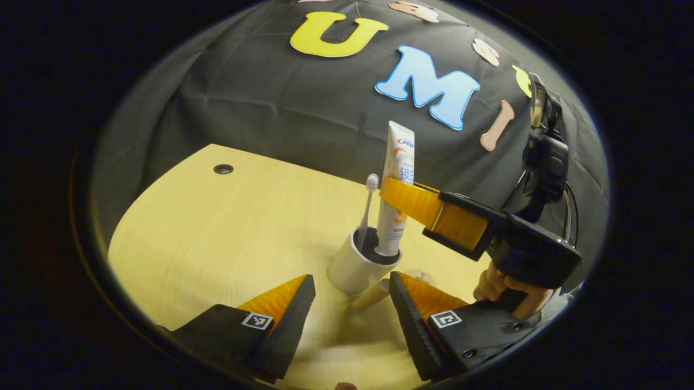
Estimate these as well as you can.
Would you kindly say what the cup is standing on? A light wooden table
Tell me: the wooden desktop near [217, 238] or the surface at [263, 118], which is nearer the camera? The wooden desktop near [217, 238]
Camera-to-white cup near [355, 265] range? 217 mm
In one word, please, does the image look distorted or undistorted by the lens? Distorted
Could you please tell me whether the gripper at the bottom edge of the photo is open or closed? The gripper at the bottom edge is open.
What depth does the camera see the white toothpaste tube near [397, 162] at? 171 mm
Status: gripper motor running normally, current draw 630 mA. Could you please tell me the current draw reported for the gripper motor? The reported current draw is 630 mA.
